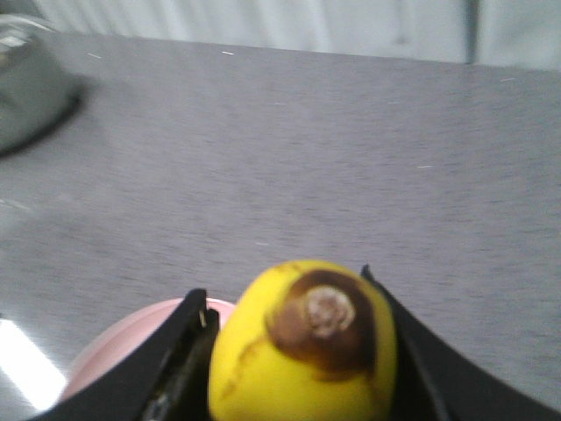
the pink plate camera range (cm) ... 38.9
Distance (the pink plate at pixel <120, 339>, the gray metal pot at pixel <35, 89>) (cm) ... 50.7
